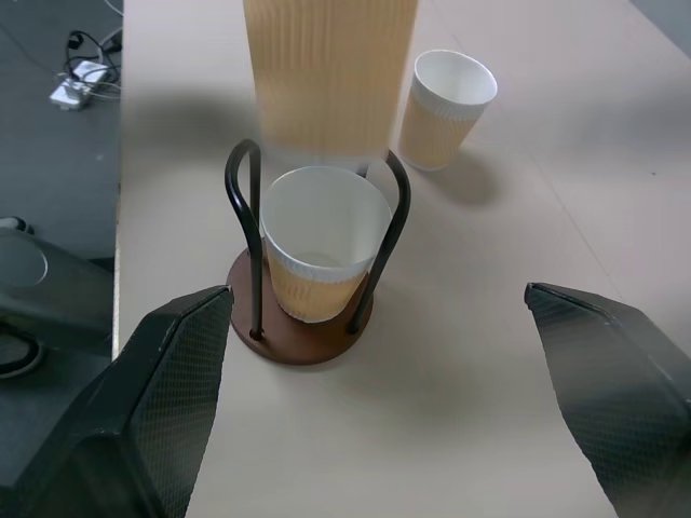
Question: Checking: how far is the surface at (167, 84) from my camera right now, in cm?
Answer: It's roughly 41.0 cm from the lens.

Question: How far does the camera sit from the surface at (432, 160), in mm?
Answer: Estimated at 391 mm.

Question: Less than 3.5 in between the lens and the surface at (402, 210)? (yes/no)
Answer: no

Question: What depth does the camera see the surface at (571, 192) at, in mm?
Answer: Its depth is about 425 mm.

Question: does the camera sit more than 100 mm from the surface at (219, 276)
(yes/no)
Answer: yes

